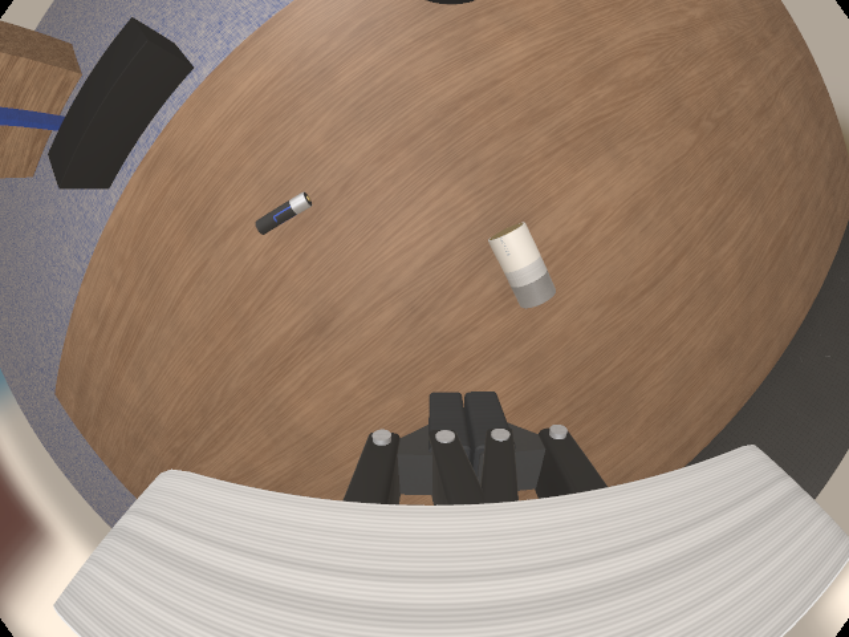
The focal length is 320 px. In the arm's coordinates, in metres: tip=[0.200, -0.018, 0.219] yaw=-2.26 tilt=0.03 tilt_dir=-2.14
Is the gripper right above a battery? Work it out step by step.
Battery: at (523, 266)
Where the gripper would land: (435, 297)
Offset right in the image: about 0.065 m
Offset up in the image: about 0.030 m
Image right, in the arm's axes = (cos(yaw), sin(yaw)) = (cos(-2.26), sin(-2.26)) = (-0.636, -0.772)
Image up, in the arm's axes = (-sin(yaw), cos(yaw)) = (0.772, -0.636)
Move = offset right * image right + offset up * image up = 0.065 * (-0.636, -0.772) + 0.030 * (0.772, -0.636) = (-0.018, -0.069) m
Target = tip + move = (0.200, -0.018) + (-0.018, -0.069) = (0.182, -0.087) m
Distance to move = sqrt((-0.018)^2 + (-0.069)^2) = 0.071 m
Lined up (within 0.02 m)? 0.071 >= 0.02, so no
